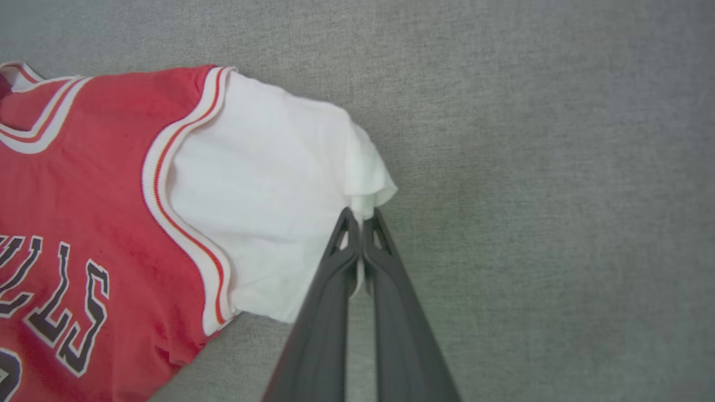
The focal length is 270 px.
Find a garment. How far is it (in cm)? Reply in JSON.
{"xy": [127, 274], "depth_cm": 15.5}
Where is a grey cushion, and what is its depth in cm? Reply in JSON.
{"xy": [529, 104], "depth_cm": 13.3}
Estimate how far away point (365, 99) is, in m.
0.144
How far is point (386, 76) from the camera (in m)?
0.143
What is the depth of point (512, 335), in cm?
13.1
